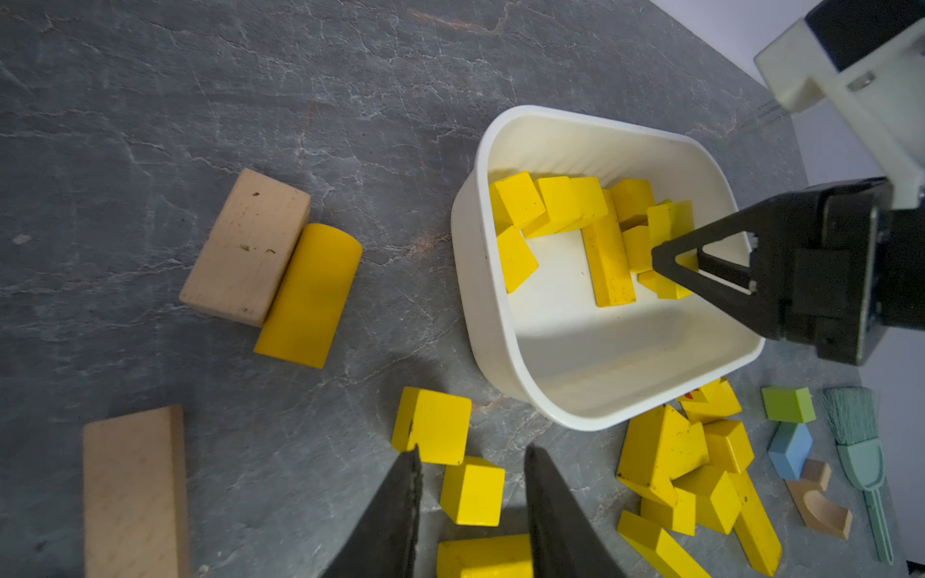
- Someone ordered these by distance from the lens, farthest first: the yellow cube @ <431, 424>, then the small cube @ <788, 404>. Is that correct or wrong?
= wrong
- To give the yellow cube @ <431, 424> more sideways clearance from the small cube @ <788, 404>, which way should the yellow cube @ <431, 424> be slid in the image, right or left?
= left
